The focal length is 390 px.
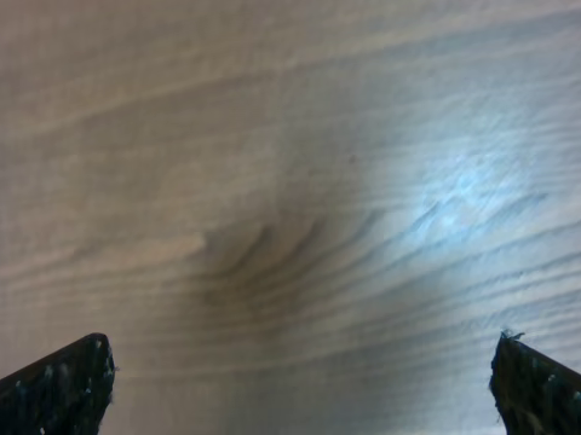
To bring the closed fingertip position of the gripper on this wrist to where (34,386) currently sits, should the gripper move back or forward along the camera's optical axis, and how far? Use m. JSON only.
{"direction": "back", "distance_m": 0.024}

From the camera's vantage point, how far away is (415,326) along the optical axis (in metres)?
0.21

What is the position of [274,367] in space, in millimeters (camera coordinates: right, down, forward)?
(-9, 86, 224)

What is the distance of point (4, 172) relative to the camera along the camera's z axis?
26.8cm

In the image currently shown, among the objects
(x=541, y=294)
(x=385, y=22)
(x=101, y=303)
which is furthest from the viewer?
(x=101, y=303)

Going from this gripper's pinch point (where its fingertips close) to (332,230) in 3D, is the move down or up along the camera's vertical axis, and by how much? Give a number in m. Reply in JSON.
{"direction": "up", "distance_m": 0.027}

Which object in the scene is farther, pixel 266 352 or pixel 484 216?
pixel 266 352

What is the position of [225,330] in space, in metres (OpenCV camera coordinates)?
(-0.037, 0.066, 0.231)

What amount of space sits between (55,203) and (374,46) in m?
0.22

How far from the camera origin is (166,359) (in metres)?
0.24

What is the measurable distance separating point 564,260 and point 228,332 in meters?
0.18

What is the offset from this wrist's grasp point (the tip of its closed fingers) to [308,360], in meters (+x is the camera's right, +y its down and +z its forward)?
(0.007, 0.046, 0.125)

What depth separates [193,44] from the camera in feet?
0.79

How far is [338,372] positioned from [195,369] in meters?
0.08

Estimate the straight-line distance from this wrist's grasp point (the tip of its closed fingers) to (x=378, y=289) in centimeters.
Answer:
12.6

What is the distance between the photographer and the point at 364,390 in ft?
0.70

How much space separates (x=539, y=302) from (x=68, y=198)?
282 millimetres

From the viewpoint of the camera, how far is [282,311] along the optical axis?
224mm

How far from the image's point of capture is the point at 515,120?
200 mm

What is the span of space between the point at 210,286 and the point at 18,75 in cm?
19.3

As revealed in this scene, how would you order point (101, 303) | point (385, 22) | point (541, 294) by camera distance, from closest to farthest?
point (541, 294) < point (385, 22) < point (101, 303)

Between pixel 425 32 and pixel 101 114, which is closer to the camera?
pixel 425 32

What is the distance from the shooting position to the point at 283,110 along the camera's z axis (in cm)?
22.7

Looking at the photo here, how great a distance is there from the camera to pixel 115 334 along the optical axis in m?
0.25

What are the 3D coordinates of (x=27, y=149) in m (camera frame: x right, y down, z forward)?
(-0.173, -0.045, 0.264)

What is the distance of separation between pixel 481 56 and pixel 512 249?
0.10 m
